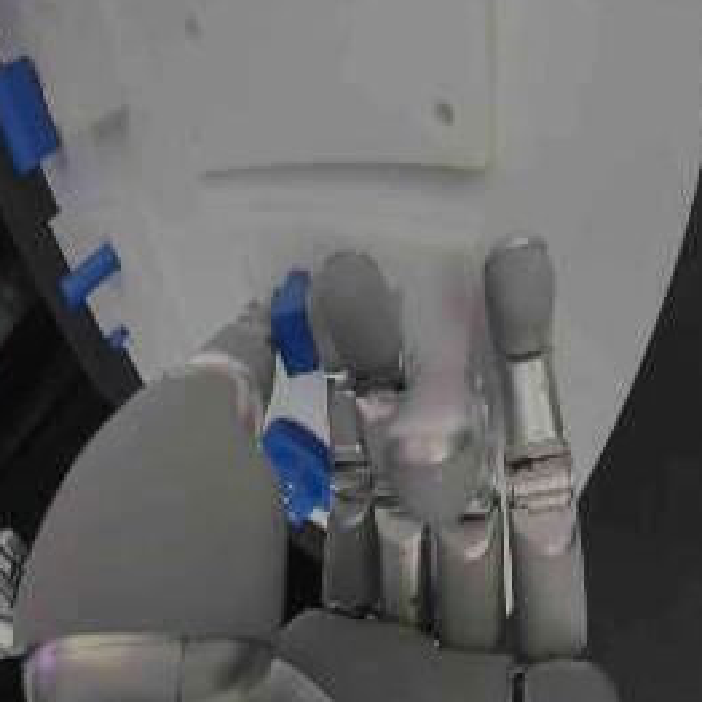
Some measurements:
How far is point column 33, row 371 from me, looking through this camera in m?
=> 1.023 m
depth of point column 582, row 253
Report lengths in m.
=> 0.084 m
Tell me how much more distant point column 57, row 357 is than point column 76, row 154. Report lengths in m.
=> 0.924 m
Is point column 285, row 6 nearer the camera than point column 617, row 625 is? (Y/N)
=> Y
Compute the norm of the vector from point column 105, row 247 to point column 582, row 253. Report lengths in m.
=> 0.239 m
